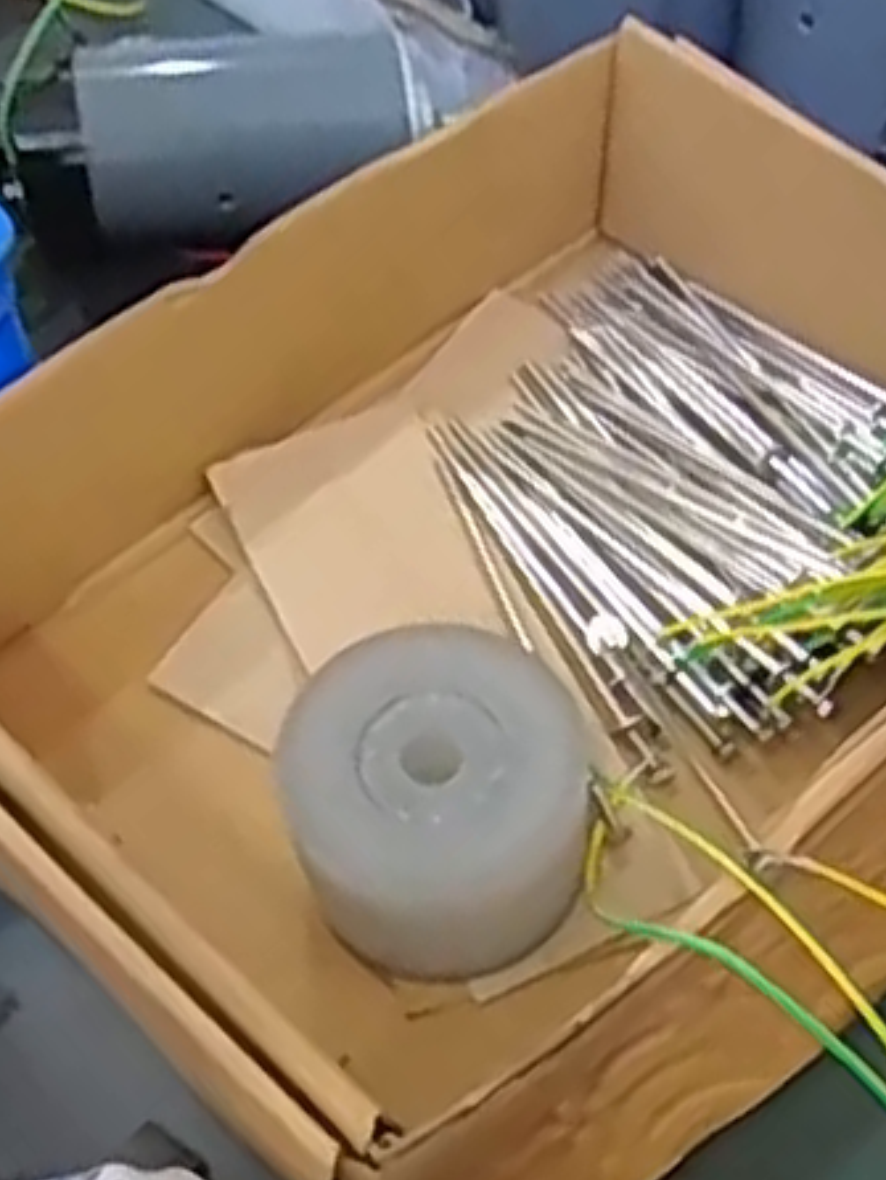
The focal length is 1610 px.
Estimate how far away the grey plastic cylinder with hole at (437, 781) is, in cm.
48.1
